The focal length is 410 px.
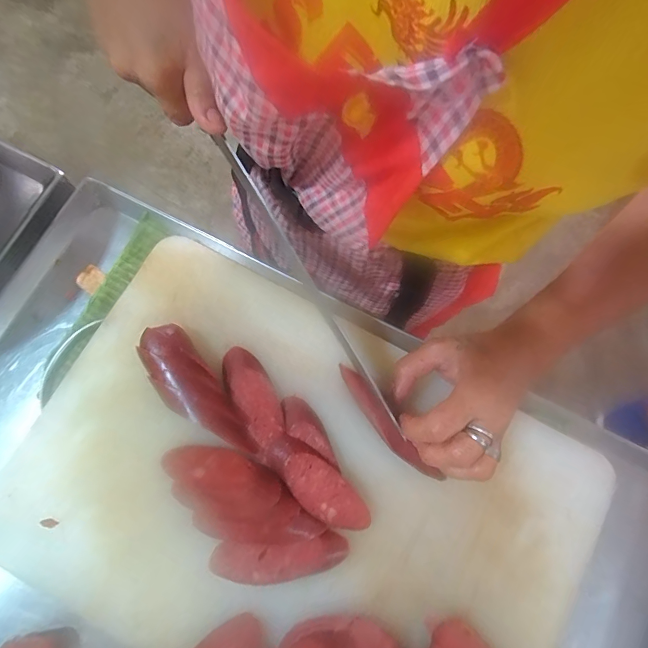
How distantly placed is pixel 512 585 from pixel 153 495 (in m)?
0.288

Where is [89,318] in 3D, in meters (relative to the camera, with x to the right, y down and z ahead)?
(-0.209, -0.005, 0.364)

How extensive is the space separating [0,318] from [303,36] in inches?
13.79

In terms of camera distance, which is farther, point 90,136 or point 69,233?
point 90,136

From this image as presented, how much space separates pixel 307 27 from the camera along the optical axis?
196mm

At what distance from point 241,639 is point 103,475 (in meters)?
0.161

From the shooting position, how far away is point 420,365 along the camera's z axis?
1.004 feet

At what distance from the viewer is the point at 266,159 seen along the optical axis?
26.2cm

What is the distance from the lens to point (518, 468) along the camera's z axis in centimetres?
33.4

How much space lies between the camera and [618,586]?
436 millimetres

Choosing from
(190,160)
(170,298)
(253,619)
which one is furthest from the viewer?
(190,160)

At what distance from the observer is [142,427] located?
341 mm

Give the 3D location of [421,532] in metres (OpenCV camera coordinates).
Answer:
(0.076, 0.163, 0.317)

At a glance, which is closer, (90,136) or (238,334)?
(238,334)

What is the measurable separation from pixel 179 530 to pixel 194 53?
0.344 metres

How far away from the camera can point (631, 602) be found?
1.377 ft

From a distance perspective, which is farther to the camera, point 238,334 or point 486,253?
point 238,334

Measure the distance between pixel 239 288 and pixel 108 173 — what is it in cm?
129.9

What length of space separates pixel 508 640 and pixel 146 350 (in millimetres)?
344

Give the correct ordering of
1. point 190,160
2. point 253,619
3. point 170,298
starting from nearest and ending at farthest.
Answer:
point 253,619 < point 170,298 < point 190,160

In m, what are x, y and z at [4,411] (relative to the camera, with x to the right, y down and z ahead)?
(-0.288, 0.079, 0.368)

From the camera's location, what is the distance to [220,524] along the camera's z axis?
0.300 metres

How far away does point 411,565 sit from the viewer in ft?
1.022
